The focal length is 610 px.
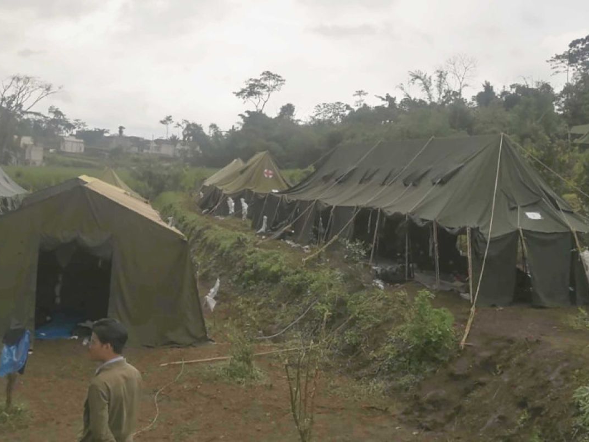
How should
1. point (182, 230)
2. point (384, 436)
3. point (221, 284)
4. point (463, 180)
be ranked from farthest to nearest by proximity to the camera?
point (182, 230)
point (221, 284)
point (463, 180)
point (384, 436)

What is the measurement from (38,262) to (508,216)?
8819 millimetres

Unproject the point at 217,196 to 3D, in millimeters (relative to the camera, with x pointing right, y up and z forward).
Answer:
(-3795, 1181, 30294)

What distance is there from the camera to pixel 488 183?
40.4 ft

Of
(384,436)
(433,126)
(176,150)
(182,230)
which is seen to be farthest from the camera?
(176,150)

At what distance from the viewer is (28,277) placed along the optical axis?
9.59 meters

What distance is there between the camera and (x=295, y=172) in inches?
1517

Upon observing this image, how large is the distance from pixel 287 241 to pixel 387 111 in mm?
34281

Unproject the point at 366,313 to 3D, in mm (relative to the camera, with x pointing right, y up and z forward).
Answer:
(1211, -1548, 10265)

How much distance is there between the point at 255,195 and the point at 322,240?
9322mm

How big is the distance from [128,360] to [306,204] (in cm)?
1028

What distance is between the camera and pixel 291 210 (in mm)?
20070

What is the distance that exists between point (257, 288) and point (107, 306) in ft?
11.9

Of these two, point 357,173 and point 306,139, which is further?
point 306,139

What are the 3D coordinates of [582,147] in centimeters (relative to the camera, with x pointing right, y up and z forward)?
(1658, 422, 3508)

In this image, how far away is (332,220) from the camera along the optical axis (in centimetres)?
1645

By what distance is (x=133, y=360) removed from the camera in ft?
30.4

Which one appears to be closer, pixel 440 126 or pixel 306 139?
pixel 440 126

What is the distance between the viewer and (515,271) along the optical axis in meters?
11.0

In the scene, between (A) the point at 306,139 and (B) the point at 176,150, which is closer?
(A) the point at 306,139

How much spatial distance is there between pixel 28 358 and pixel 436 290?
7.45 metres

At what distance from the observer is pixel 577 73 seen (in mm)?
56528

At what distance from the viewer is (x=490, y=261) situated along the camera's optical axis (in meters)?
10.8
